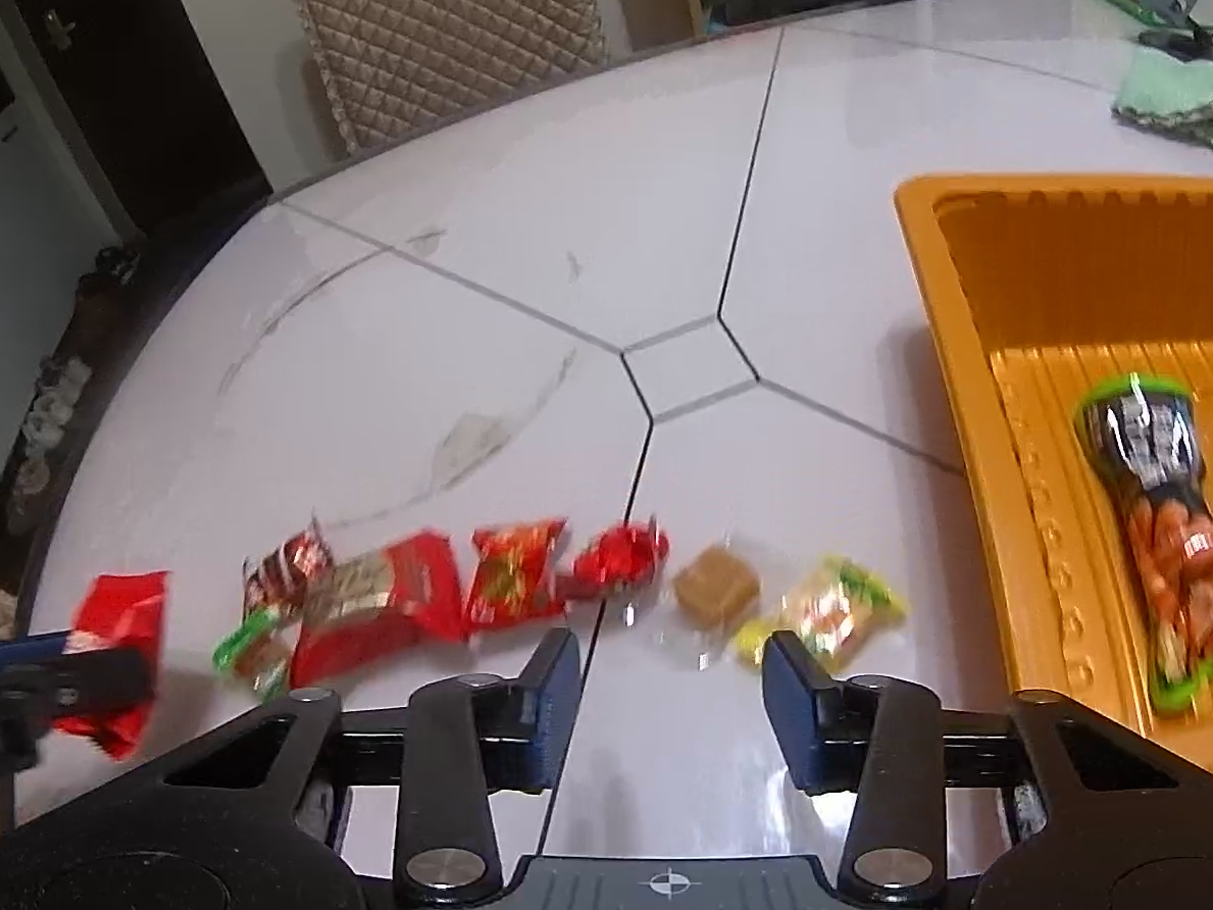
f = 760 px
**Question:** Numbering them 1 and 2 from the left in this photo, which gets number 1, the brown cube candy at (718, 586) or the packet at (1138, 434)?
A) the brown cube candy
B) the packet
**Answer:** A

**Question:** Would rotating the camera to the right push the snack box at (1058, 286) further from the centre of view?
A) no
B) yes
**Answer:** A

**Question:** If the picture were rotated 90 degrees to the left, would the brown cube candy at (718, 586) sit below or above the packet at (1138, 434)?
A) below
B) above
**Answer:** A

